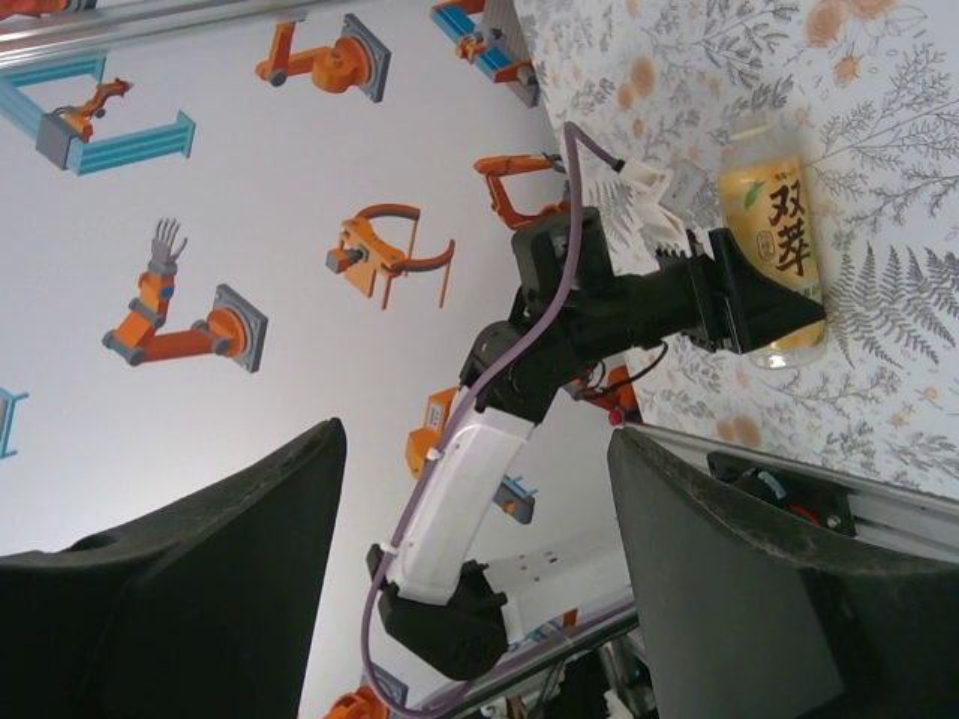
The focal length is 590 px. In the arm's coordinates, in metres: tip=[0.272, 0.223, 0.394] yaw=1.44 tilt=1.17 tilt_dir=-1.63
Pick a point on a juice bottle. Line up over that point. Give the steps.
Juice bottle: pixel (772, 240)
Where the gripper would land: right of the image
Gap right in the image ≈ -0.171 m
Gap up in the image ≈ -0.194 m
Image right, in the arm's axes = (cos(yaw), sin(yaw)) = (cos(1.44), sin(1.44)) = (0.130, 0.991)
Image up, in the arm's axes = (-sin(yaw), cos(yaw)) = (-0.991, 0.130)
Move = gap right * image right + gap up * image up = -0.171 * (0.130, 0.991) + (-0.194) * (-0.991, 0.130) = (0.170, -0.195) m
Target = tip + move = (0.272, 0.223) + (0.170, -0.195) = (0.442, 0.028) m
Distance to move = sqrt(0.170^2 + (-0.195)^2) = 0.259 m
Lined up already (within 0.02 m)? 0.259 >= 0.02, so no
